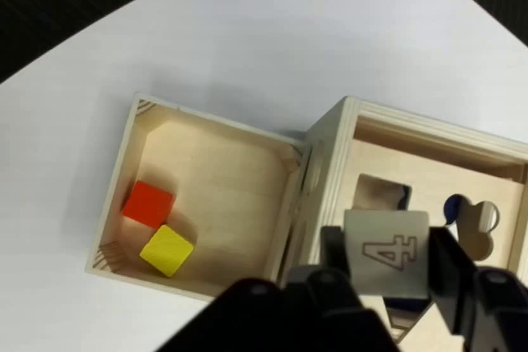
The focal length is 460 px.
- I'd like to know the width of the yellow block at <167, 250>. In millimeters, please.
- about 31 mm
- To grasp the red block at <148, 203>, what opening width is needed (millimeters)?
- about 33 mm
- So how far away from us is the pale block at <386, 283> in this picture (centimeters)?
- about 16.2 cm
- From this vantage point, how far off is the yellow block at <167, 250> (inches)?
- about 14.2 in
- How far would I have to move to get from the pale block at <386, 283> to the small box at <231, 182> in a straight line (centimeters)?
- about 25.8 cm
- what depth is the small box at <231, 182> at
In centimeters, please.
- about 40.0 cm
